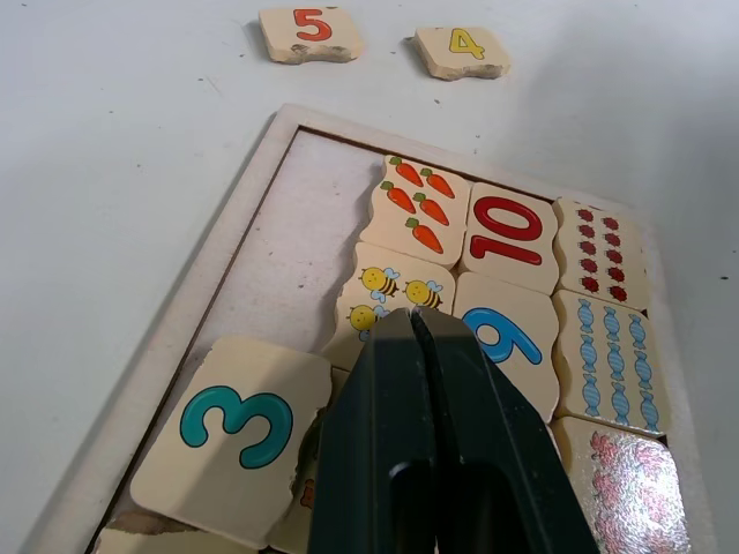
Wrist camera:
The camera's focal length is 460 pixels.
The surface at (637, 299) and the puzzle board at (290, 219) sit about 10.0 cm from each other.
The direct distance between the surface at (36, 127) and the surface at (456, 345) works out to 13.0 cm.
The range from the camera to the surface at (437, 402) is 7.0 cm.
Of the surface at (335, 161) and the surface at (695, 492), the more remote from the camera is the surface at (335, 161).
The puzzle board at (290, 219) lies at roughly 12.4 cm from the camera.
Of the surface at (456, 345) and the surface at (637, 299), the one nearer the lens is the surface at (456, 345).
